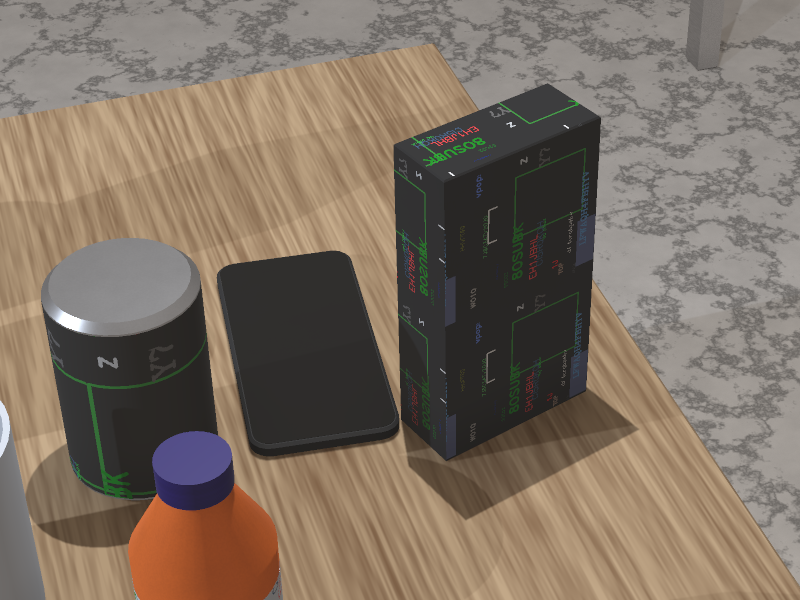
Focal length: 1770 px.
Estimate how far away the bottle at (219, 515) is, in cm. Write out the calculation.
Real span ≈ 4.9 cm
Endpoints: (143, 515), (268, 515)
Span in the image = 268 - 143 = 125 px
Depth = focal length * real span / span in the image = 1770 * 4.9 / 125 = 69.4 cm
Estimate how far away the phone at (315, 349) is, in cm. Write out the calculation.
Real span ≈ 7.6 cm
Endpoints: (234, 366), (375, 338)
Span in the image = sqrt((375 - 234)^2 + (366 - 338)^2) = 144 px
Depth = focal length * real span / span in the image = 1770 * 7.6 / 144 = 93.4 cm
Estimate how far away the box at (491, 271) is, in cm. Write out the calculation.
Real span ≈ 9.9 cm
Endpoints: (397, 274), (592, 269)
Span in the image = sqrt((592 - 397)^2 + (274 - 269)^2) = 195 px
Depth = focal length * real span / span in the image = 1770 * 9.9 / 195 = 89.9 cm
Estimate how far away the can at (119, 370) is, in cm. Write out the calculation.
Real span ≈ 7.2 cm
Endpoints: (56, 381), (208, 356)
Span in the image = sqrt((208 - 56)^2 + (381 - 356)^2) = 154 px
Depth = focal length * real span / span in the image = 1770 * 7.2 / 154 = 82.8 cm
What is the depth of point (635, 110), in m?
2.468
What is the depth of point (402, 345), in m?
0.873
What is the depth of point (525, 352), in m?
0.874
